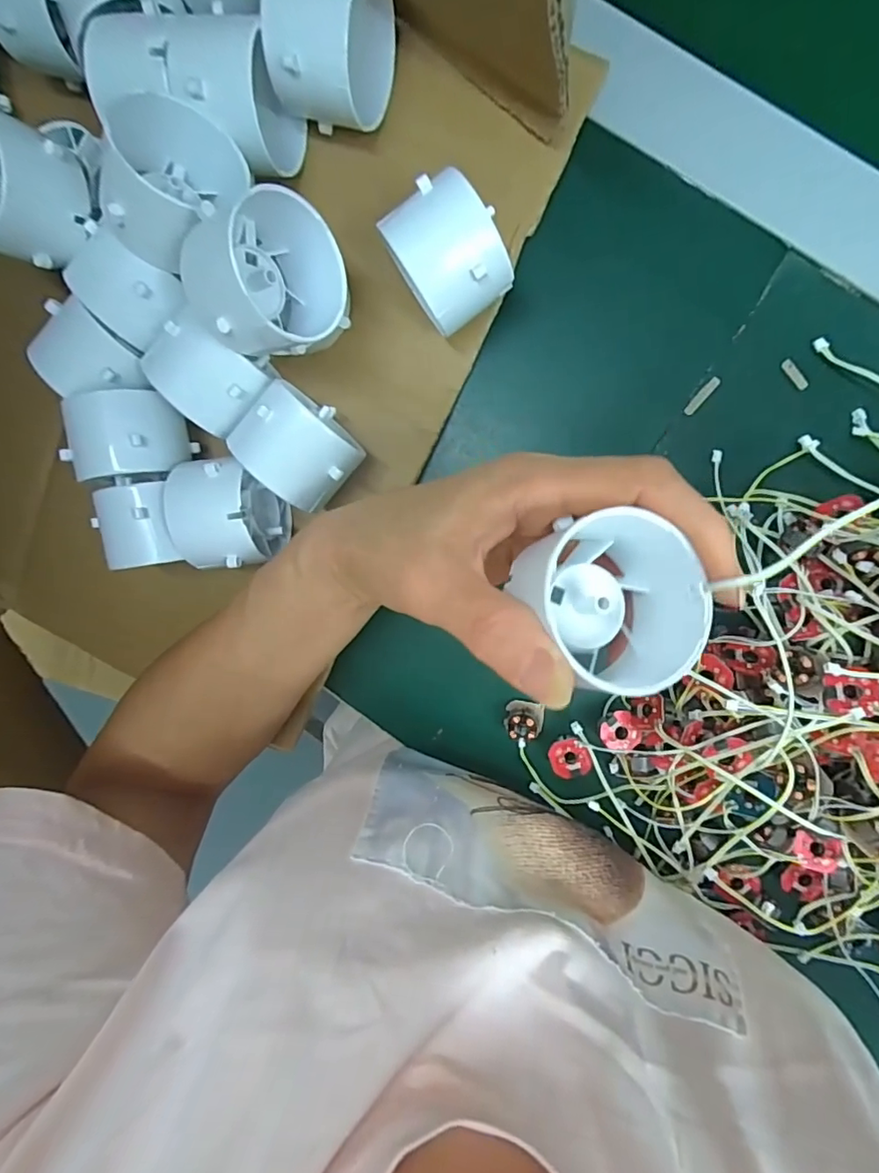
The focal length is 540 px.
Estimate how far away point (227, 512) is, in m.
0.227
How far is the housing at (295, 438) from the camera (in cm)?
24.0
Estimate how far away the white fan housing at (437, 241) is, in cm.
22.4
